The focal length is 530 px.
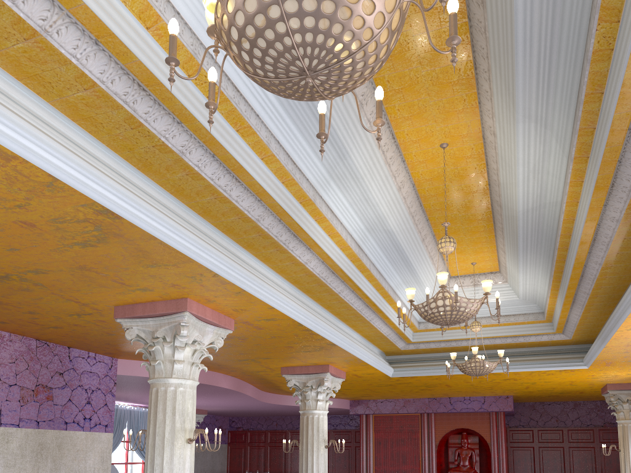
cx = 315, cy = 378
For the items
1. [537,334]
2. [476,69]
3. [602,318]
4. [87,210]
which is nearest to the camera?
[87,210]

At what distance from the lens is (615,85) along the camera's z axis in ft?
11.5

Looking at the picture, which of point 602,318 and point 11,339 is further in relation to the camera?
point 602,318

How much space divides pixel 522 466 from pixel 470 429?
2549 mm

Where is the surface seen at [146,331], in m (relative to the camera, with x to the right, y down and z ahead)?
(-2.03, -0.57, 6.33)

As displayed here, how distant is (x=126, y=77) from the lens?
3374mm

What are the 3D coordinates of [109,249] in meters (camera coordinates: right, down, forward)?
(-1.78, -1.12, 4.58)

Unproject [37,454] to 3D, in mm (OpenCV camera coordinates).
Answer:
(-4315, 1187, 8184)

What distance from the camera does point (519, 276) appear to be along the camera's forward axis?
8792mm

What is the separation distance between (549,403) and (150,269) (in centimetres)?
1533

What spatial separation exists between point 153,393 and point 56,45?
12.8ft

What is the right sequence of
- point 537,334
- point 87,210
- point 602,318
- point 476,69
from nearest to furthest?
point 87,210 → point 476,69 → point 602,318 → point 537,334

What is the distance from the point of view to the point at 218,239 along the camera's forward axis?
5582 millimetres

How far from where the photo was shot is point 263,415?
2020 centimetres

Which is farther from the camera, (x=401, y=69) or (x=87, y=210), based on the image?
(x=401, y=69)

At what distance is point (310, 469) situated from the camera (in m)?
10.5

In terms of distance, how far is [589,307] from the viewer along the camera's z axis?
820cm

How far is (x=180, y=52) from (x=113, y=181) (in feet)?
3.14

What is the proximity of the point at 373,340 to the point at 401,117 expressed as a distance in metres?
5.63

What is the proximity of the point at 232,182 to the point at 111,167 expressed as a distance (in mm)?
1037

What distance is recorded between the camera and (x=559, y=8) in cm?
348

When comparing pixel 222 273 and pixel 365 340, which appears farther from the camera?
pixel 365 340

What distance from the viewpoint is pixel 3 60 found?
3.12 m
